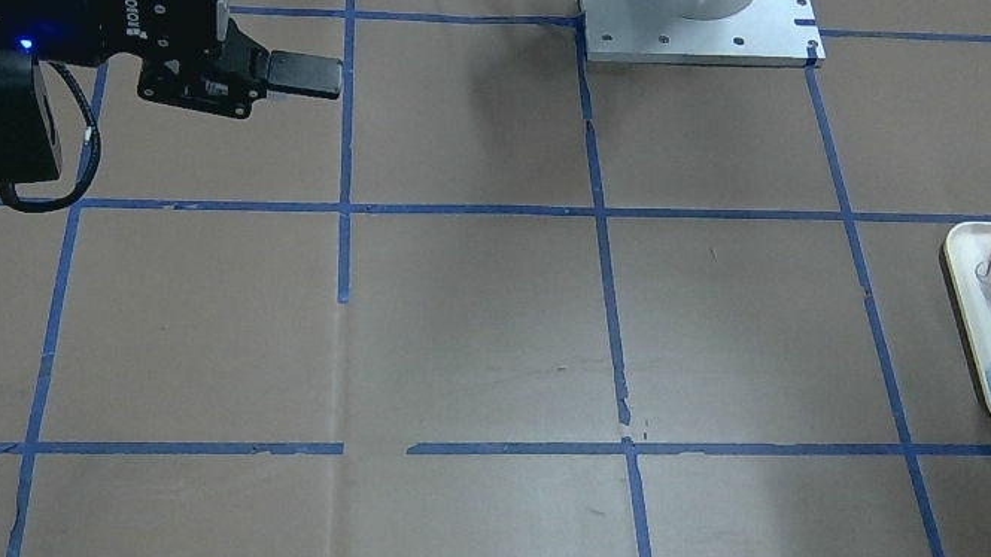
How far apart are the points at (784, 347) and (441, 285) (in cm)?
30.8
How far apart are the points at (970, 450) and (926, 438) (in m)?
0.039
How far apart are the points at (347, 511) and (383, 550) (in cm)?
4.3
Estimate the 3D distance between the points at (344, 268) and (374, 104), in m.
0.188
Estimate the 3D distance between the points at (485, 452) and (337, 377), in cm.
14.0
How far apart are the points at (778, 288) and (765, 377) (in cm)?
9.5
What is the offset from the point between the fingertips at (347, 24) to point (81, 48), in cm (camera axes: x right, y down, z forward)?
-12.0, 1.9, -3.2
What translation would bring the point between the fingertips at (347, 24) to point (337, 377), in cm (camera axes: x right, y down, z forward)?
-3.6, 20.3, 37.4
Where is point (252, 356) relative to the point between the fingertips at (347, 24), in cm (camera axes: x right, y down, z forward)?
-11.0, 18.6, 38.5
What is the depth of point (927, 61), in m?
1.096
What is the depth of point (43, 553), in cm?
79.8
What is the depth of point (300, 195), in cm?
97.6
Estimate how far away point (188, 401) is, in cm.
86.9
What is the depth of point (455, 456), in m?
0.850
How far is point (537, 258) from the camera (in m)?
0.950
